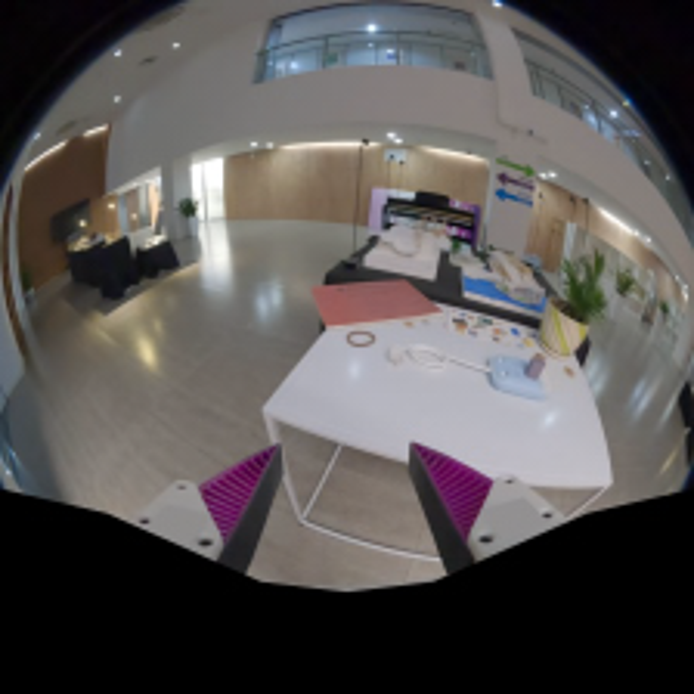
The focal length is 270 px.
The estimated depth of the low bed-like display at column 413, row 233 from the camera is 1.233 m.
The estimated depth of the white table at column 373, row 419 from the camera is 0.490 m.
The estimated depth of the charger at column 506, row 373 from the camera is 0.558 m.
The estimated depth of the glossy floor at column 171, row 357 from the camera is 1.849 m.
The estimated depth of the red board at column 367, row 305 from the camera is 0.841 m.
The estimated depth of the surface at column 147, row 475 from the camera is 1.027 m.
